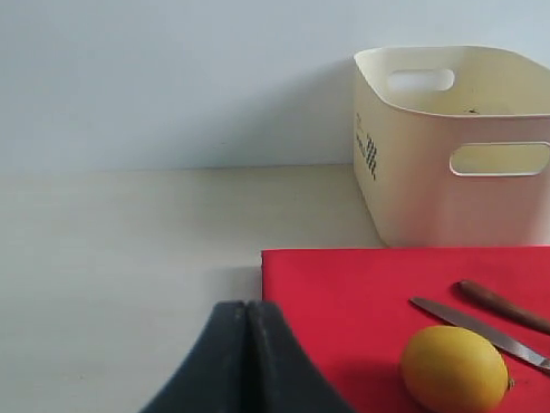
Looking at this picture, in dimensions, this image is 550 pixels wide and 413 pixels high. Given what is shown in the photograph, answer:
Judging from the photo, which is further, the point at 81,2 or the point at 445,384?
the point at 81,2

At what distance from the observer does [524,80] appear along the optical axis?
0.540m

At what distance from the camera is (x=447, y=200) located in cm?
44.5

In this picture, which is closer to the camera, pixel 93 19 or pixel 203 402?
pixel 203 402

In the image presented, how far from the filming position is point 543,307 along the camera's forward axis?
0.403 m

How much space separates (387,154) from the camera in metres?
0.460

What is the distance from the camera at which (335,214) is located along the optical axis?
0.568 m

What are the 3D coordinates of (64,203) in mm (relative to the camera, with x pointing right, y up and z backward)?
(-234, 3, -600)

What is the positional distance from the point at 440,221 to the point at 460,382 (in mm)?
174

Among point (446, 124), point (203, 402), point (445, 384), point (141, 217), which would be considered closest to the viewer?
point (203, 402)

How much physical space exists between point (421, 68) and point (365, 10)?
0.302ft

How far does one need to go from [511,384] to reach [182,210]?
0.354 meters

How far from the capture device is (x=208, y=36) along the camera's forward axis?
59.8 cm

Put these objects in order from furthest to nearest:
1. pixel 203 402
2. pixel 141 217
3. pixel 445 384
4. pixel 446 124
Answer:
pixel 141 217
pixel 446 124
pixel 445 384
pixel 203 402

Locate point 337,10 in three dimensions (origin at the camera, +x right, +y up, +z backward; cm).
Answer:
(6.7, 21.0, -59.2)

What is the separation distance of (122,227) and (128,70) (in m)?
0.185

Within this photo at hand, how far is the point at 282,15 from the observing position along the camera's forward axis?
59.1 cm

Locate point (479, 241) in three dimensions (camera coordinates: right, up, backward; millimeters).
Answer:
(167, -29, -463)

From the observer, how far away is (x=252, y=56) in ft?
2.005

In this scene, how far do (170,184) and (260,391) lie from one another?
1.861 ft

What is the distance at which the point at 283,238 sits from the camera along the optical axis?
529 mm

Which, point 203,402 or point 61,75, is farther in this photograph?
point 61,75

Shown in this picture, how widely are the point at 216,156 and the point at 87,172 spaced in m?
0.162
